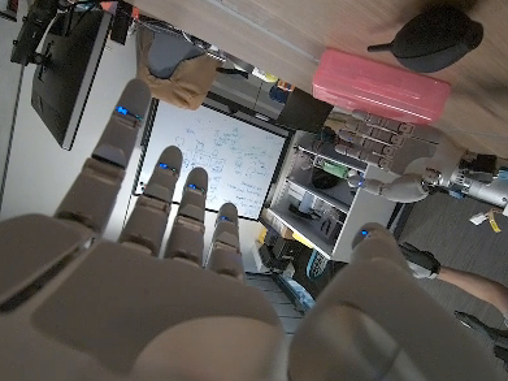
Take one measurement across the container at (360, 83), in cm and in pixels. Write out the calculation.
Real size ≈ 19.7 cm
Opposite edges: (316, 72), (443, 108)
Size in the image = √((443 - 316)² + (108 - 72)²) = 132 px
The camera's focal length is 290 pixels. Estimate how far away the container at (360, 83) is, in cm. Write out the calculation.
Distance from the camera = focal length × real size / size in the image = 290 × 19.7 / 132 = 43.3 cm
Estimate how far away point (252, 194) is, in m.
2.662
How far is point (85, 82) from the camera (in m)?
0.799
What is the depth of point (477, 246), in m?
1.820
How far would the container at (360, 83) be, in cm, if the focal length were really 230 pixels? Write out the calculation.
Distance from the camera = focal length × real size / size in the image = 230 × 19.7 / 132 = 34.3 cm
